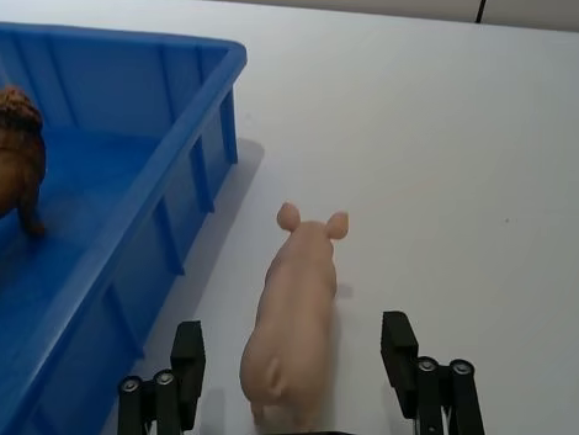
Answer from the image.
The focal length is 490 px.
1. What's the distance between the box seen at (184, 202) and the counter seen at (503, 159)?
Somewhere around 21.0 centimeters.
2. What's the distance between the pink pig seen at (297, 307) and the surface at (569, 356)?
Somewhere around 13.2 centimeters.
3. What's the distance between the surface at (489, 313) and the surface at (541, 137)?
Somewhere around 16.4 centimeters.
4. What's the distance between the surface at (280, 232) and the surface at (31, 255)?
Somewhere around 13.5 centimeters.
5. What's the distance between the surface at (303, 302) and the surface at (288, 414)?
Somewhere around 3.9 centimeters.
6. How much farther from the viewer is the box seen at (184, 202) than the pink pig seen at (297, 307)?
About 6.3 centimeters further away.
